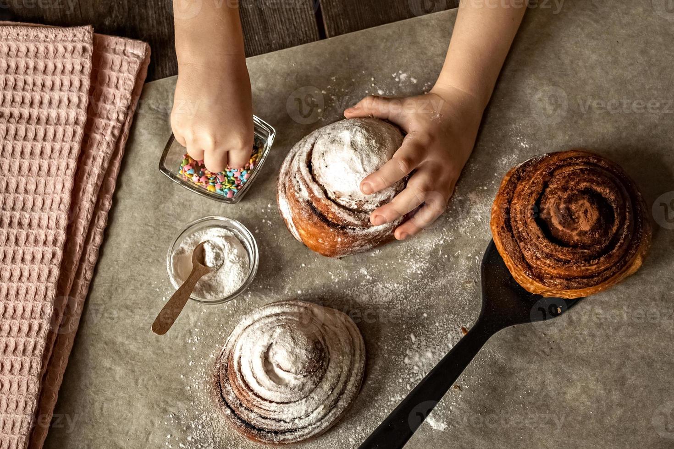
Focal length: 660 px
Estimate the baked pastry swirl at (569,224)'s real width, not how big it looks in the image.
10.4 cm
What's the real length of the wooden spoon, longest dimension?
7.3 cm
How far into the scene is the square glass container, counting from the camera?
48.1 cm
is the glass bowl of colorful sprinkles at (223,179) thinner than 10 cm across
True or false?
true
